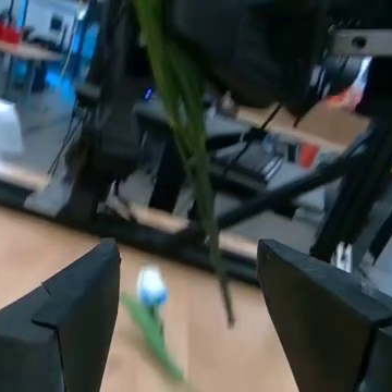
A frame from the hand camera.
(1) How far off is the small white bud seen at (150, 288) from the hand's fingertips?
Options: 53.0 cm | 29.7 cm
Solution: 29.7 cm
